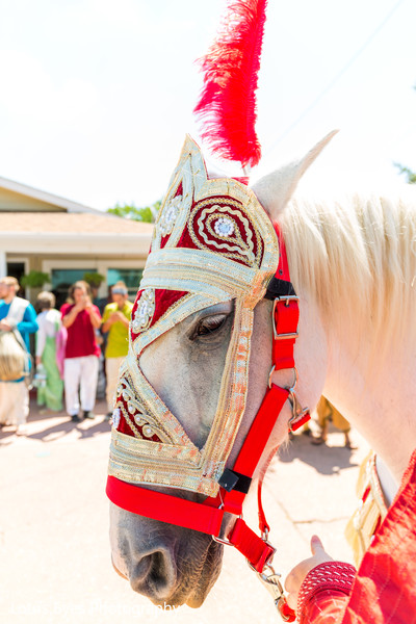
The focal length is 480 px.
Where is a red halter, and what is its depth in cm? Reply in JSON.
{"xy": [243, 462], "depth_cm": 62.2}
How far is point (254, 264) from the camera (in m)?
0.619
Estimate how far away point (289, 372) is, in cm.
63.2
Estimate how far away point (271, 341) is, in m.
0.627
